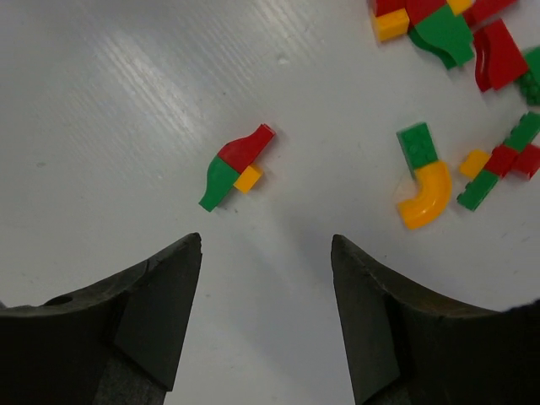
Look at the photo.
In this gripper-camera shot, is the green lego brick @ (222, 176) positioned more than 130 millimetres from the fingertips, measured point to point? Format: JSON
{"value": false}
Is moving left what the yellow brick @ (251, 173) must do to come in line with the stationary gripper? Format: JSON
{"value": false}
